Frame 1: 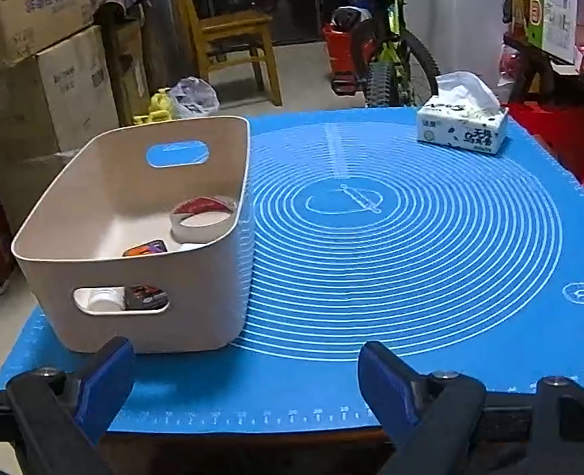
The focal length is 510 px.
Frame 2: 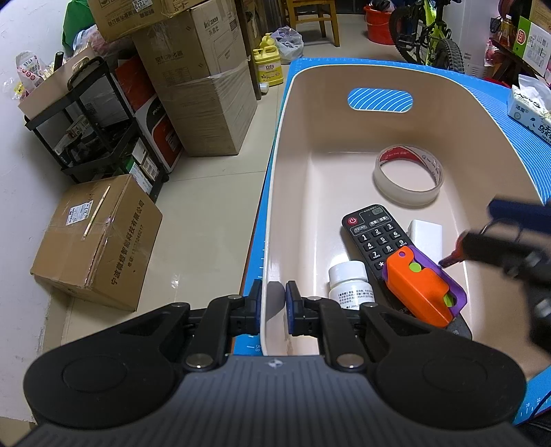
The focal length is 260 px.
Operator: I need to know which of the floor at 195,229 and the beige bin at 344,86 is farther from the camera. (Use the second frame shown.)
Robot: the floor
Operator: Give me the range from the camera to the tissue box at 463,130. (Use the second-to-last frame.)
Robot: 72.7 cm
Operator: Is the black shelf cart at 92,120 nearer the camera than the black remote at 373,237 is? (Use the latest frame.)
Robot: no
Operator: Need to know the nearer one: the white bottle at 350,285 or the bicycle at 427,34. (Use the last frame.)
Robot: the white bottle
